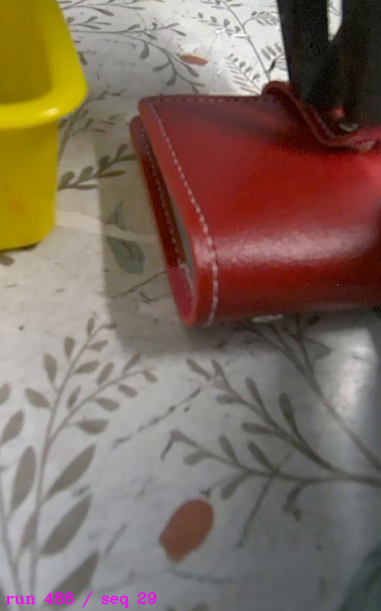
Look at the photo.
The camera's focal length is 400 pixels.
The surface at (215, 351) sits 8.7 centimeters from the camera.
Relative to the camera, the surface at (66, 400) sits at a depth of 7.8 centimeters.
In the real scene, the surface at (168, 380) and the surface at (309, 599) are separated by 4.0 centimeters, point to point.
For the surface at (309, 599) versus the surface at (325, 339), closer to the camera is the surface at (309, 599).
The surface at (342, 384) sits 8.6 centimeters from the camera.
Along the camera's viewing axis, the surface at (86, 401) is 7.9 centimeters out.
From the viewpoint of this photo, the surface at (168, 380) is 8.2 centimeters away.
